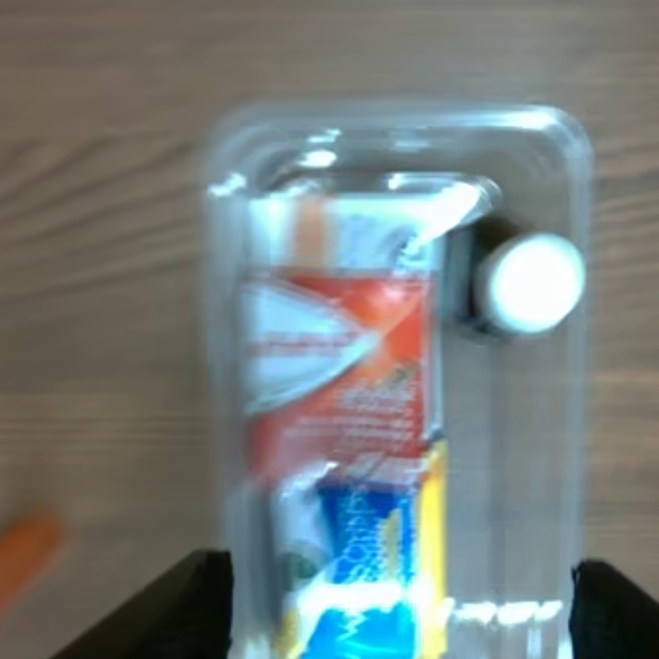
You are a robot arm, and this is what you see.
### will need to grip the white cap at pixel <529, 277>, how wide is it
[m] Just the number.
0.036

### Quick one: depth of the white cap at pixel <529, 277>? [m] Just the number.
0.206

